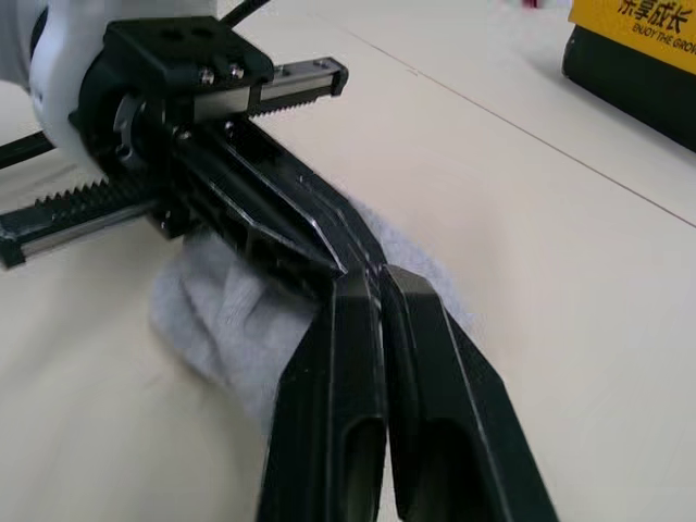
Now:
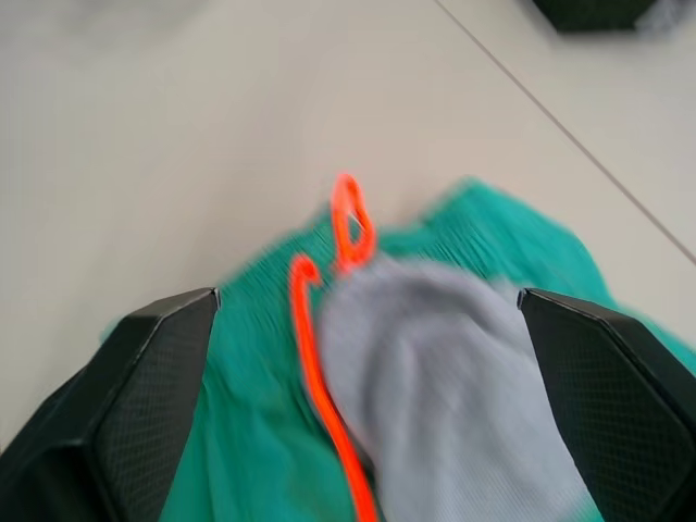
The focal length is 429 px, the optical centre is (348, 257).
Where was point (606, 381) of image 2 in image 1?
on the gripper
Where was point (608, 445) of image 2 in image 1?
on the gripper
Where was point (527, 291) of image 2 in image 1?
on the gripper
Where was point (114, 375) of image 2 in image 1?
on the gripper
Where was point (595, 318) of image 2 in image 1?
on the gripper
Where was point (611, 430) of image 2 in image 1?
on the gripper
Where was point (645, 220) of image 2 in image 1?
out of view
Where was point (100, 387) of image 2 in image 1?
on the gripper
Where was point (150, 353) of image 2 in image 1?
on the gripper
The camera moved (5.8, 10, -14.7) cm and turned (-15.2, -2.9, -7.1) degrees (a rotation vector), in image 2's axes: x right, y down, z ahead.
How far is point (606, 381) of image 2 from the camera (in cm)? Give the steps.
Match in image 1: it moves with the camera, so can't triangulate
Depth by eye ~ 7.0 cm
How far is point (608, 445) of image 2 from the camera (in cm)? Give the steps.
Match in image 1: it moves with the camera, so can't triangulate
Depth by eye ~ 6.9 cm
